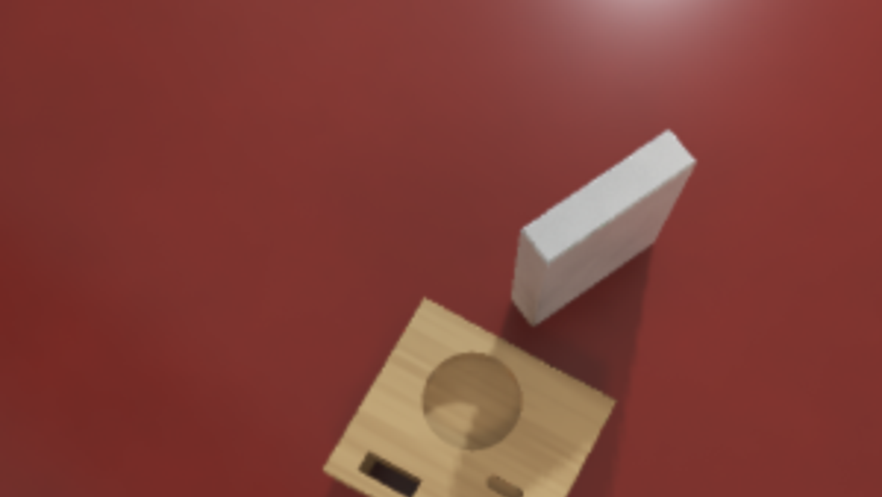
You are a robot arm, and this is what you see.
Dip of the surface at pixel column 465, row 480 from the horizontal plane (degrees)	0
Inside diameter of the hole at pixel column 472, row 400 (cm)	3.3
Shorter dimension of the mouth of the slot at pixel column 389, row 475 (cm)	0.7
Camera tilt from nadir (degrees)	19
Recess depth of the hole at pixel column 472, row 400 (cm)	1.1
